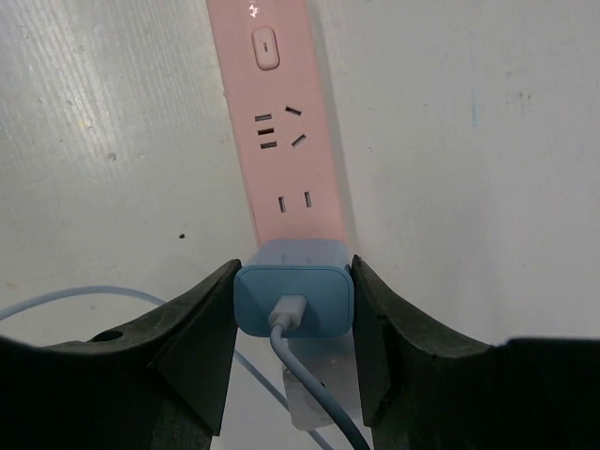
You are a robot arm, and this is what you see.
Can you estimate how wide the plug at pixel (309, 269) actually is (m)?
0.041 meters
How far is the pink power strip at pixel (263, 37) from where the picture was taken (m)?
0.148 meters
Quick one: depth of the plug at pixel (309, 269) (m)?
0.125 meters
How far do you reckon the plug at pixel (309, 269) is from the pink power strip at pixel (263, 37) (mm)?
95 millimeters
